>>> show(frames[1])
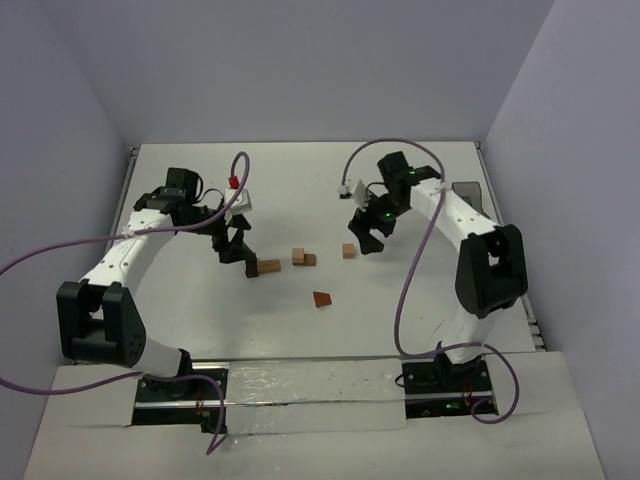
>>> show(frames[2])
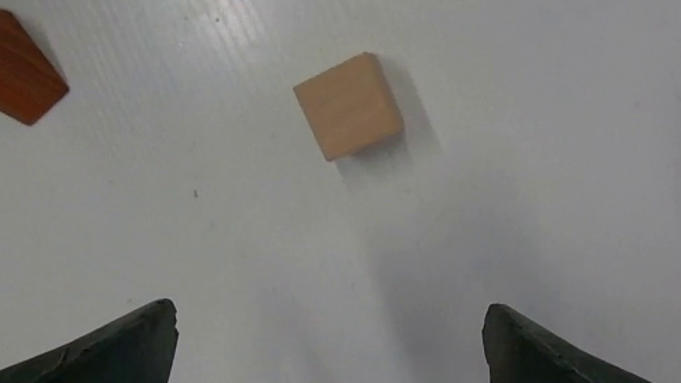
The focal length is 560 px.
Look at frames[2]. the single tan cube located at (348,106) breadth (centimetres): 3.2
